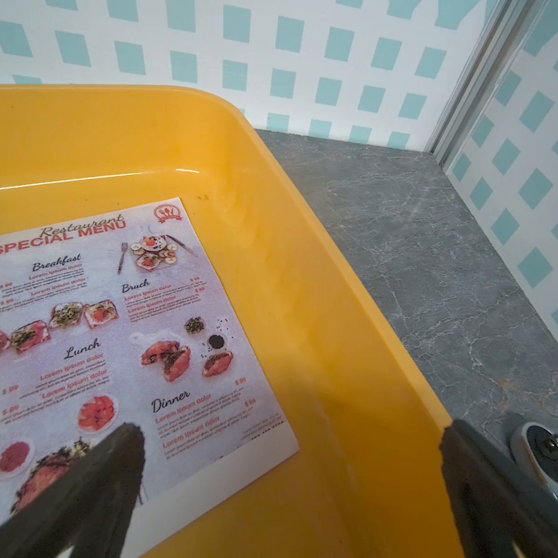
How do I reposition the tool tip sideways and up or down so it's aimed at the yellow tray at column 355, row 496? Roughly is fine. 3cm to the right / 8cm down
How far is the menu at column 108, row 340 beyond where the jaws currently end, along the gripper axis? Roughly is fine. 9cm
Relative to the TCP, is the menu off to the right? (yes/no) no
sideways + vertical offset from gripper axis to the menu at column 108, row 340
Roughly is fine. 11cm to the left / 3cm down
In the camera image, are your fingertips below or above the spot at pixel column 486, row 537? above
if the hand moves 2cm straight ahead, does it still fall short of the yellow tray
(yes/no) yes
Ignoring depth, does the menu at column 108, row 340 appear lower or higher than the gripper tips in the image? higher
